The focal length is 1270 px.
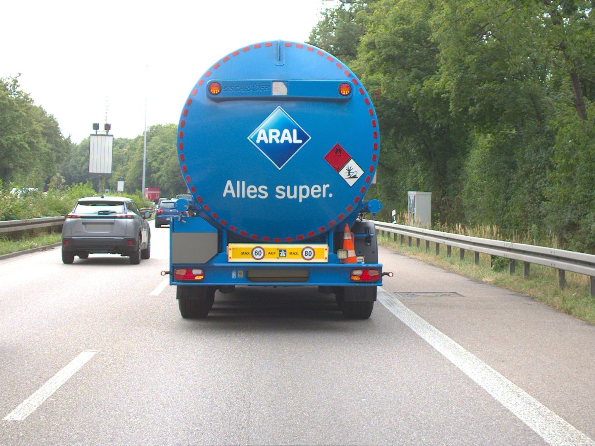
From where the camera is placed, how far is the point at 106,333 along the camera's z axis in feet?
47.9

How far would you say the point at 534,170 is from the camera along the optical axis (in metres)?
37.0

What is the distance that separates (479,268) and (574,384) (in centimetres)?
1720

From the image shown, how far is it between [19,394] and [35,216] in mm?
28590

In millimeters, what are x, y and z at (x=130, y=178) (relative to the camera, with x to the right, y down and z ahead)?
(-9196, -2421, 70092)

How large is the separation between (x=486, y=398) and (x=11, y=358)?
4786 mm

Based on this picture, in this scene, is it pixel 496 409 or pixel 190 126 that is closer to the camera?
pixel 496 409

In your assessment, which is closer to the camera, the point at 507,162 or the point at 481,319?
the point at 481,319

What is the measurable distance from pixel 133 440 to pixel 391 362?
4357 millimetres

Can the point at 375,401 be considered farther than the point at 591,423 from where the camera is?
Yes

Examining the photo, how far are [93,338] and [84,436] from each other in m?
5.98

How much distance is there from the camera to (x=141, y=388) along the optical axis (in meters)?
10.4

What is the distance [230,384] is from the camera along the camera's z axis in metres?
10.7

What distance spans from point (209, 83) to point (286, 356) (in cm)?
311

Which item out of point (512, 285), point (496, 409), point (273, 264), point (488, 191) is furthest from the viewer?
point (488, 191)

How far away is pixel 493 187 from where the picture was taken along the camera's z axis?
4640cm

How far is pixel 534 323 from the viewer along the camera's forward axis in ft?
53.0

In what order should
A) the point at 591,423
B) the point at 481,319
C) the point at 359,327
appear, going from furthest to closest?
the point at 481,319
the point at 359,327
the point at 591,423

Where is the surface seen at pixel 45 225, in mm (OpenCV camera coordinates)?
(-7855, 72, 39513)

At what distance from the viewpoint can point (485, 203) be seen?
1841 inches

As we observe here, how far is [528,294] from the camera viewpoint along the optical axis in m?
21.3

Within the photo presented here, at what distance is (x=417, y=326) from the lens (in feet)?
51.8

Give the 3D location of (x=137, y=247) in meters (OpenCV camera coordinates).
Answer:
(-3.49, 0.54, 27.75)
